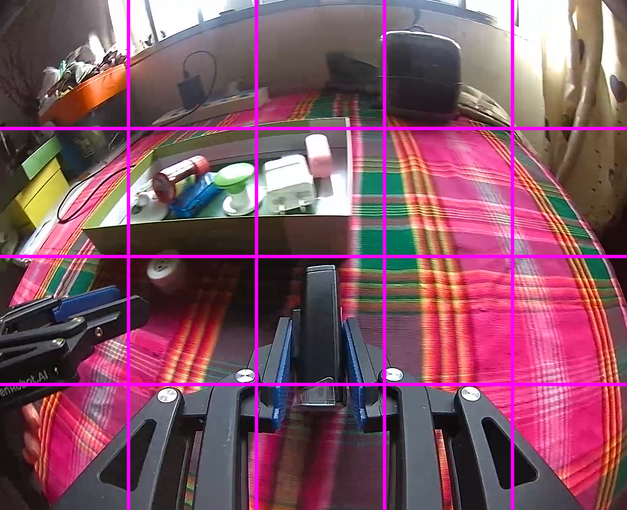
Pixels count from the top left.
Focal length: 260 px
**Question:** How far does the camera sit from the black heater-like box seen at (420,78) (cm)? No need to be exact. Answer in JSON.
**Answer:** {"value_cm": 26}

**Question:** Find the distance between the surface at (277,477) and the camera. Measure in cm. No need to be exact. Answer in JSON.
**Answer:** {"value_cm": 8}

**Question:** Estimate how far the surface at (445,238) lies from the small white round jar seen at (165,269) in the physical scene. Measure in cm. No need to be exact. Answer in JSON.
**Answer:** {"value_cm": 19}

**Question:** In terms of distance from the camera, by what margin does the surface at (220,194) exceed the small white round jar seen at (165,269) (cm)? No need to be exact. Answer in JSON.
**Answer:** {"value_cm": 7}

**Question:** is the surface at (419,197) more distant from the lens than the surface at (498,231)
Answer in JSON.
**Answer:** {"value": true}

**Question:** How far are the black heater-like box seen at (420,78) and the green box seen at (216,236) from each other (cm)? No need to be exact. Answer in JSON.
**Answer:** {"value_cm": 32}

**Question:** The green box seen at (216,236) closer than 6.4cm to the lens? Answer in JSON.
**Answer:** {"value": false}

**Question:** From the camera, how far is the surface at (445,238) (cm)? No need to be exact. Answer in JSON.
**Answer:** {"value_cm": 16}

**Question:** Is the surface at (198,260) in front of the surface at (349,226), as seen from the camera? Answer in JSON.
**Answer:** {"value": false}

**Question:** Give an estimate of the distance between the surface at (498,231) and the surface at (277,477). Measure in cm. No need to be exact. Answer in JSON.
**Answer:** {"value_cm": 21}

